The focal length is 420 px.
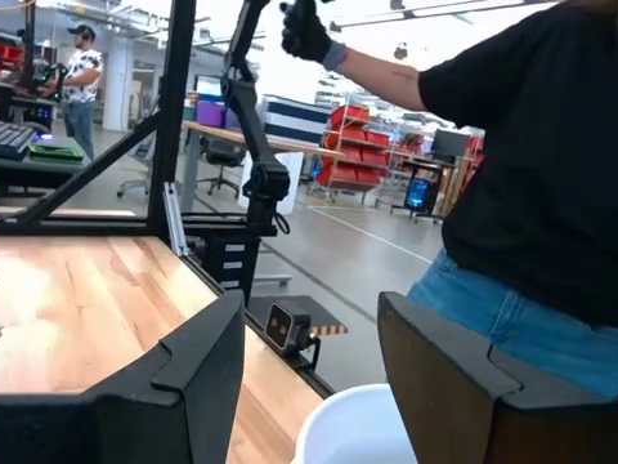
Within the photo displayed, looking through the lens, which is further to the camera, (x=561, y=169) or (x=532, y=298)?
(x=532, y=298)

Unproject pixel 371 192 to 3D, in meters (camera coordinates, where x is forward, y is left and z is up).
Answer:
(5.798, -0.839, 0.534)

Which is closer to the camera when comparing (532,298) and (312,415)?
(312,415)

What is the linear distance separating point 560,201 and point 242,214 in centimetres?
65.1

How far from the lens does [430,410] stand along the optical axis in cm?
8.0

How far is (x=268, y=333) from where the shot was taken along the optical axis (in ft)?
1.608

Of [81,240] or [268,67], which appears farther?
[268,67]

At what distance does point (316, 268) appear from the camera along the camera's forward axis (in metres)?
3.627

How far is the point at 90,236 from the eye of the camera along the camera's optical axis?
28.07 inches

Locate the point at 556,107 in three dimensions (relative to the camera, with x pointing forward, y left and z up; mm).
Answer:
(583, -330, 166)

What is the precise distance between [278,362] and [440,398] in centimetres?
40.5

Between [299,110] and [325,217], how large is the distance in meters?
2.820

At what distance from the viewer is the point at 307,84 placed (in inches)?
190.60

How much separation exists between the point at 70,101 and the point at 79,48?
0.894 meters

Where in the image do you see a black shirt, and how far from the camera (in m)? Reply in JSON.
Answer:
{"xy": [556, 168], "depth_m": 0.575}

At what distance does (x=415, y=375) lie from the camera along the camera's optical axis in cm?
8.6

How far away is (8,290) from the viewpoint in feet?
1.565

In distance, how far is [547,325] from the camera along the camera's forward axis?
612 millimetres
